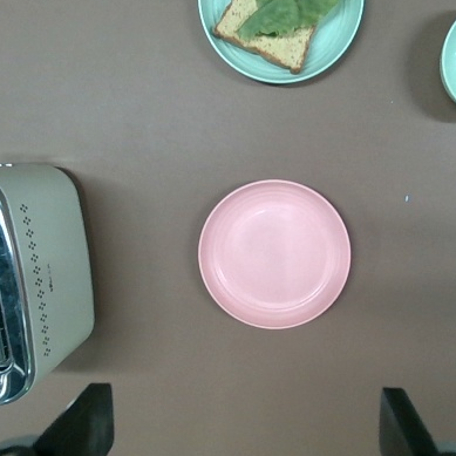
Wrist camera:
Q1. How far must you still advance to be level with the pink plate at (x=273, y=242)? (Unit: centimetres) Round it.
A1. 45 centimetres

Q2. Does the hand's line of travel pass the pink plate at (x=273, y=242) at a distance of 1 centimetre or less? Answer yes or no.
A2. No

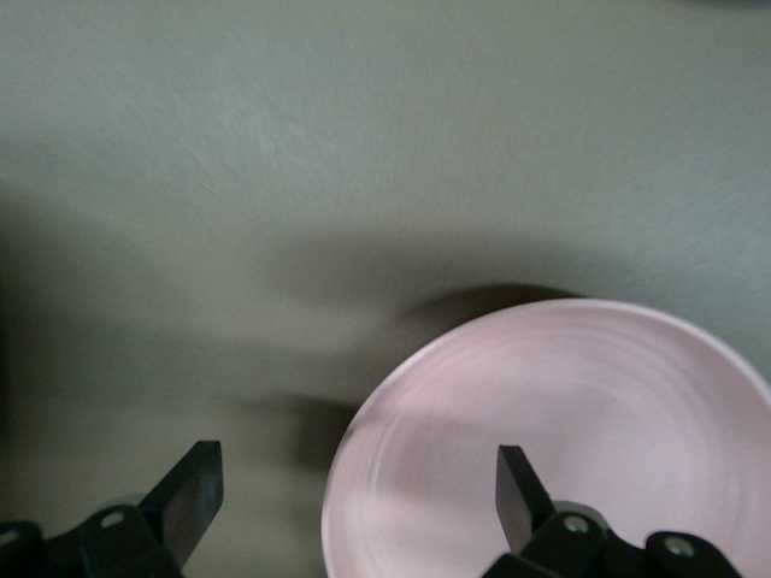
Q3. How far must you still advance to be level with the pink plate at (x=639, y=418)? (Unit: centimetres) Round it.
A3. 4 centimetres

